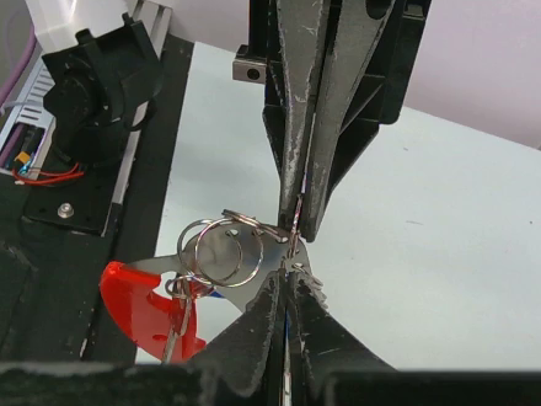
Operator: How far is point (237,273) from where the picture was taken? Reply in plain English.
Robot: Point (237,273) has a depth from the camera of 6.5 inches.
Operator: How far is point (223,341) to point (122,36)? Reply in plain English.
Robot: The direct distance between point (223,341) and point (122,36) works out to 14.8 inches.
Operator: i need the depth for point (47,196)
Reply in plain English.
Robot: From the viewpoint of this photo, point (47,196) is 18.0 inches away.
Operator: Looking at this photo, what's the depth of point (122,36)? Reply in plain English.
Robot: Seen from the camera, point (122,36) lies at a depth of 16.2 inches.
